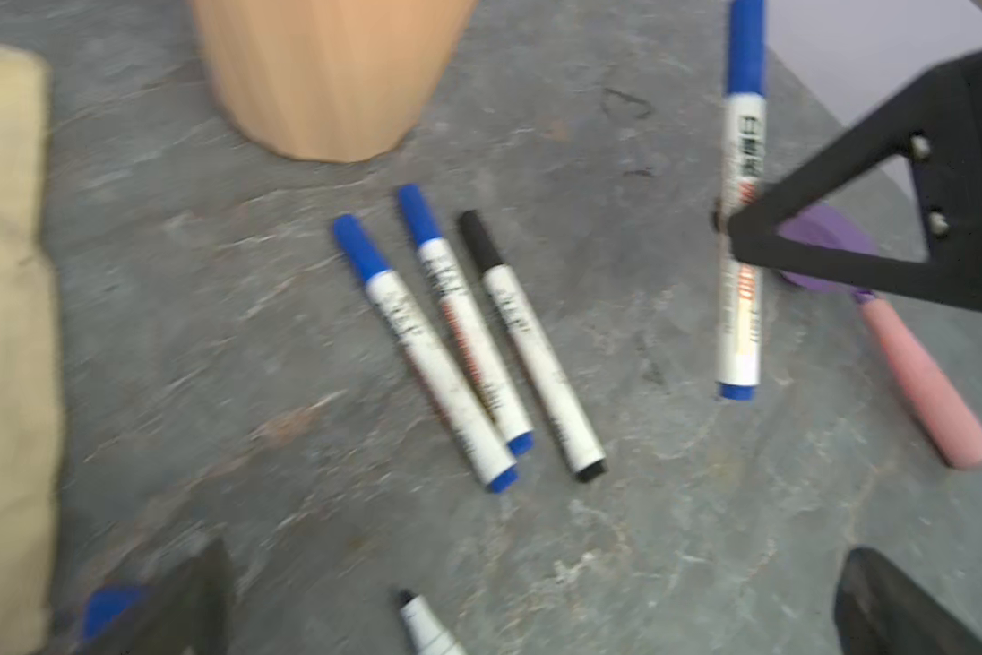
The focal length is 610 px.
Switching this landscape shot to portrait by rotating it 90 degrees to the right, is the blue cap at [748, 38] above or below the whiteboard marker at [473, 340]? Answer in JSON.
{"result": "below"}
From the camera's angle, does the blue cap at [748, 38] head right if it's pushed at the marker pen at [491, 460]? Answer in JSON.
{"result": "no"}
